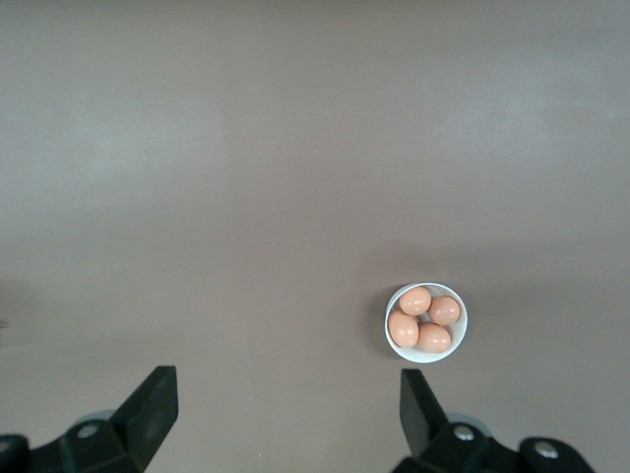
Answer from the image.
Estimate the width of the egg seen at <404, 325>: is it below 30 millimeters?
no
If the camera stays put, does the bowl seen at <414, 354> need to go right or left to end up horizontally centred?
left
